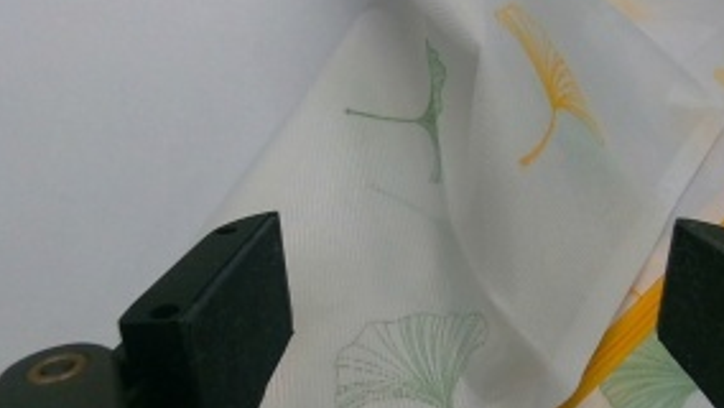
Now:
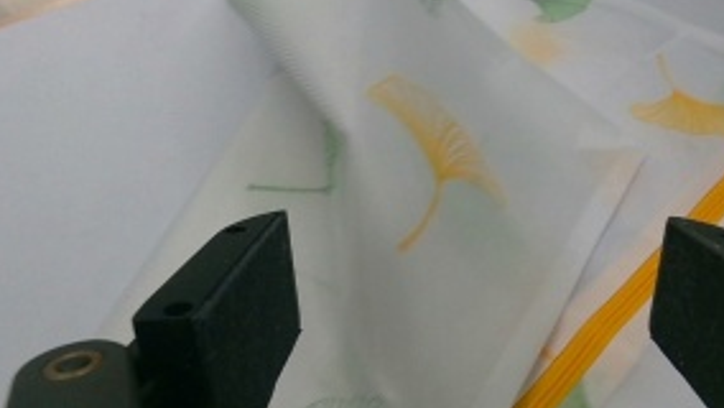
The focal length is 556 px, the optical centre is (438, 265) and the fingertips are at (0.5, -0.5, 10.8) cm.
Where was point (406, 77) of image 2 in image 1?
[524, 8]
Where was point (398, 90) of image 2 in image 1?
[519, 18]
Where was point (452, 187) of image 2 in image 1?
[564, 117]
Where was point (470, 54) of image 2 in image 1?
[573, 0]
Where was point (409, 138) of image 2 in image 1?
[529, 64]
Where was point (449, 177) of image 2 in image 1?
[561, 107]
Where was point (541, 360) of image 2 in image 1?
[630, 296]
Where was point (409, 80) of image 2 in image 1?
[526, 11]
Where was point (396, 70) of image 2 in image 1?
out of view
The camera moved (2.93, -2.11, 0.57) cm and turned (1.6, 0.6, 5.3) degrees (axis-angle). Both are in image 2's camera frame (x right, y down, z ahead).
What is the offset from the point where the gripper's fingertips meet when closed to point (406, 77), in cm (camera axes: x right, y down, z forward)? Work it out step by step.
Same point in image 1: (524, 8)
Lens distortion: small
With the camera's turn undone = (524, 8) rotated by (-1.6, -0.6, -5.3) degrees = (494, 20)
Parallax in x = 494 - 406 = 88 px
Pixels from centre = 494 - 438 = 56 px
Depth = (focal length * move right - pixels from centre * move ahead) / parallax = (556 * 2.93 - 56 * 0.57) / 88 = (1629.08 - 31.92) / 88 = 1597.16 / 88 = 18.1 cm
Right of the camera = (x - centre x) * depth / focal length = (406 - 438) * 18.1 / 556 = -1.0 cm
Down from the camera = (y - centre y) * depth / focal length = (77 - 265) * 18.1 / 556 = -6.1 cm
Offset = (right, down, depth) - fingertips = (-1.0, -6.1, 18.1) - (0.5, -0.5, 10.8) = (-1.5, -5.6, 7.3) cm
Between the fingers? no
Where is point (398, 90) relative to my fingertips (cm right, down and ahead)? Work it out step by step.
Same point in image 1: (519, 18)
Lens distortion: small
With the camera's turn undone = (519, 18) rotated by (-1.6, -0.6, -5.3) degrees = (490, 31)
Parallax in x = 490 - 398 = 92 px
Pixels from centre = 490 - 438 = 52 px
Depth = (focal length * move right - pixels from centre * move ahead) / parallax = (556 * 2.93 - 52 * 0.57) / 92 = (1629.08 - 29.64) / 92 = 1599.44 / 92 = 17.4 cm
Right of the camera = (x - centre x) * depth / focal length = (398 - 438) * 17.4 / 556 = -1.3 cm
Down from the camera = (y - centre y) * depth / focal length = (90 - 265) * 17.4 / 556 = -5.5 cm
Offset = (right, down, depth) - fingertips = (-1.3, -5.5, 17.4) - (0.5, -0.5, 10.8) = (-1.8, -5.0, 6.6) cm
Between the fingers? no
